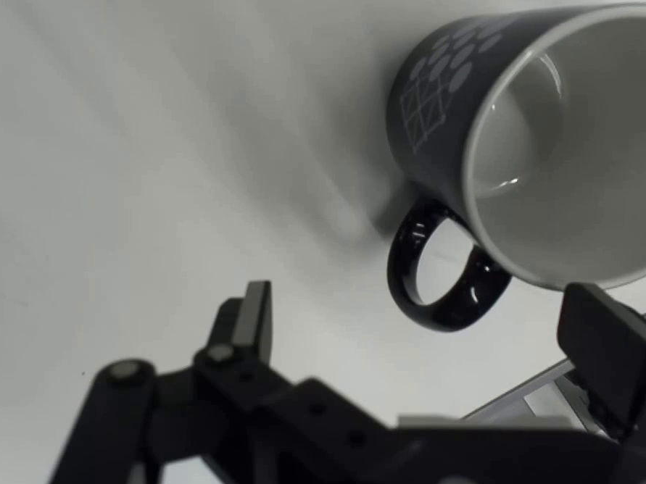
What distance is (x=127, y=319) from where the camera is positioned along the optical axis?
261mm

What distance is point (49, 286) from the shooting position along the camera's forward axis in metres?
0.25

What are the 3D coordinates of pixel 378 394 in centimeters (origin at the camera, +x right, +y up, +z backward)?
(3.0, -8.3, -29.1)

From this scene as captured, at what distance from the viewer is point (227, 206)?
24.5 cm

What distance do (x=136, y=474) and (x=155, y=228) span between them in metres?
0.18

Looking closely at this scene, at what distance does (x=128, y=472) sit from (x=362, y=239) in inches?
7.35

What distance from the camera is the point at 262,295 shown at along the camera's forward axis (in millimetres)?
144

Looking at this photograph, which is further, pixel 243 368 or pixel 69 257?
pixel 69 257

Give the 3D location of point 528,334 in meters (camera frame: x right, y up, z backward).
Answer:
(0.110, -0.049, -0.286)

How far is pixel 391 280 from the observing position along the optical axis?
247mm

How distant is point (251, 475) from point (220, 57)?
17.2 centimetres

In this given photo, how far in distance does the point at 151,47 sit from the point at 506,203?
6.57 inches

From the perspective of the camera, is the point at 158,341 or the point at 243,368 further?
the point at 158,341

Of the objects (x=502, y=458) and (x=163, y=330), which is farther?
(x=163, y=330)

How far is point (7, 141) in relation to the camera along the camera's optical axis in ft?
0.74

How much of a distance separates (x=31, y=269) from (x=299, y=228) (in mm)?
127

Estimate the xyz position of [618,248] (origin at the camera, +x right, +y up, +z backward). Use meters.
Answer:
(0.104, -0.002, -0.188)

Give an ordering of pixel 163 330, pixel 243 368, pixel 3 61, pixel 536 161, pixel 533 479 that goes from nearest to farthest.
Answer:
pixel 533 479 → pixel 243 368 → pixel 3 61 → pixel 536 161 → pixel 163 330

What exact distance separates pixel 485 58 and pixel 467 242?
120 mm

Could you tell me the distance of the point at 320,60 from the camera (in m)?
0.23

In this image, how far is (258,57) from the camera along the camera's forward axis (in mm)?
223

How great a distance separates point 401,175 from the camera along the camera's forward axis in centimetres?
24.8

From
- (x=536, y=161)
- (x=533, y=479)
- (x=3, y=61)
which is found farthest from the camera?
(x=536, y=161)
